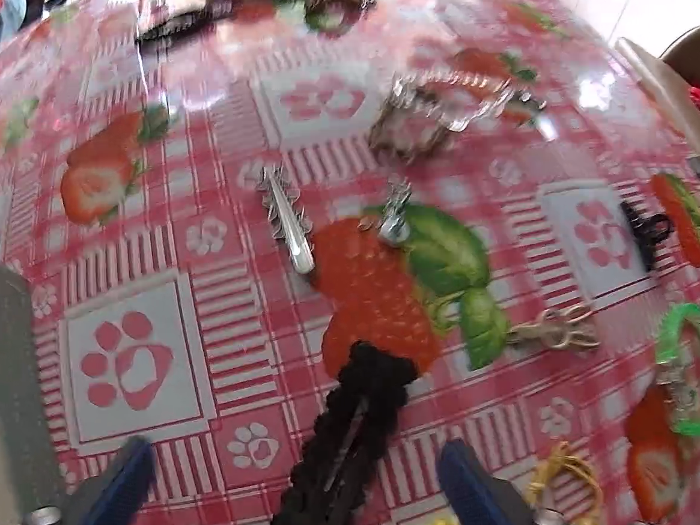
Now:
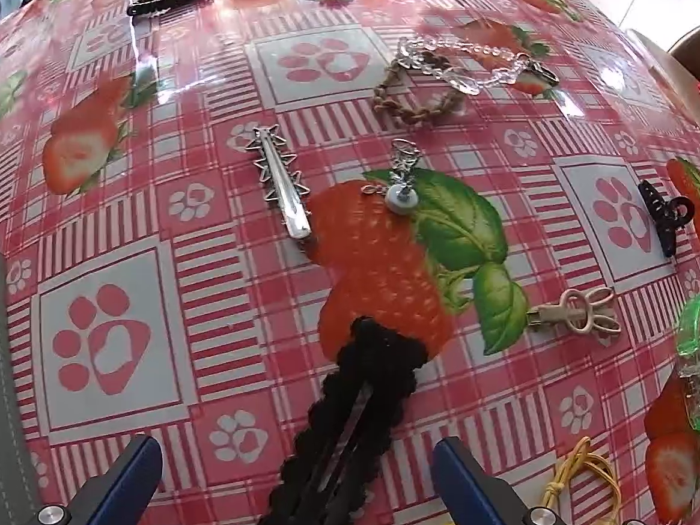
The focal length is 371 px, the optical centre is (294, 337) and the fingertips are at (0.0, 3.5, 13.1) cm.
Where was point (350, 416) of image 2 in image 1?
[350, 427]
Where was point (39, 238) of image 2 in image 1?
[62, 267]
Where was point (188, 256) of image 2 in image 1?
[205, 287]
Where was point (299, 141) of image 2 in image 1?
[302, 179]
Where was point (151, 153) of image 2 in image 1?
[166, 189]
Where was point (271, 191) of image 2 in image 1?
[279, 228]
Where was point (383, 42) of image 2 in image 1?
[378, 78]
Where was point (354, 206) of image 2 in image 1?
[352, 241]
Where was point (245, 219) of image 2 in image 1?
[255, 253]
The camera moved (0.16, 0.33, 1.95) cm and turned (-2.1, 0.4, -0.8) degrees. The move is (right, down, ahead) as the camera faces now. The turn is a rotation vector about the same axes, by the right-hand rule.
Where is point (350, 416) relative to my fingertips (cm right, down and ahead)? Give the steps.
Same point in image 1: (350, 427)
Lens distortion: small
With the camera's turn undone = (350, 427) rotated by (2.1, -0.4, 0.8) degrees = (346, 413)
Parallax in x = 346 - 350 = -4 px, too small to triangulate
Depth ≈ 12.0 cm
Right of the camera = (x - centre x) × depth / focal length = (350 - 294) × 12.0 / 371 = 1.8 cm
Down from the camera = (y - centre y) × depth / focal length = (416 - 337) × 12.0 / 371 = 2.6 cm
Offset = (right, down, depth) - fingertips = (1.8, 2.6, 12.0) - (0.0, 3.5, 13.1) = (1.8, -0.9, -1.1) cm
Between the fingers? maybe
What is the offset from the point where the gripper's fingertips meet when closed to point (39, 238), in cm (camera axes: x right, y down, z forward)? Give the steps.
Same point in image 1: (62, 267)
Lens distortion: too large to triangulate
Depth ≈ 15.0 cm
Right of the camera ≈ -12.9 cm
Down from the camera ≈ -5.0 cm
Offset = (right, down, depth) - fingertips = (-12.9, -5.0, 15.0) - (0.0, 3.5, 13.1) = (-12.9, -8.5, 1.9) cm
Between the fingers? no
